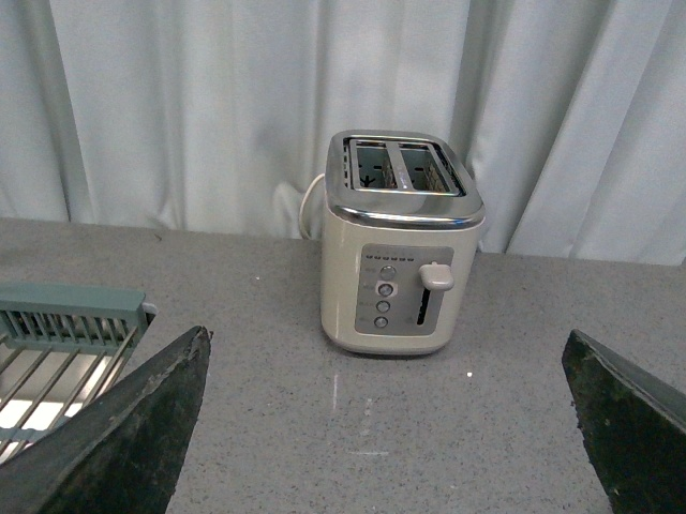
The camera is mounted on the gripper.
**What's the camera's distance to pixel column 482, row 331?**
20.4 in

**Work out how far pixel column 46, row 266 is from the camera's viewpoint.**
22.9 in

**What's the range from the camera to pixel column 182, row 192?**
25.1 in

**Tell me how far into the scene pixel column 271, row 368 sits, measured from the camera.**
17.7 in

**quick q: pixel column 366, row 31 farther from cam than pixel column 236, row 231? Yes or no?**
no

